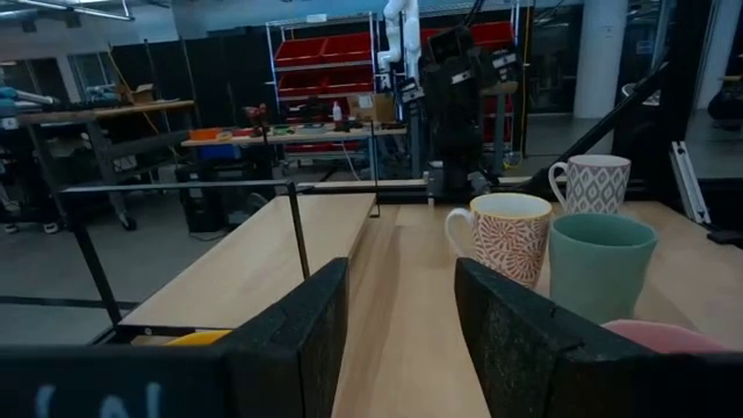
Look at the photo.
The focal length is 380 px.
- The patterned mug at x=502, y=247 sits on which side of the fingers, left or right?
= right
- The teal-green mug at x=592, y=249 sits on which side of the fingers, left or right?
= right
- How far in the gripper's pointing direction does the patterned mug at x=502, y=247 lie beyond the fingertips in cm? Number only.
= 26.2
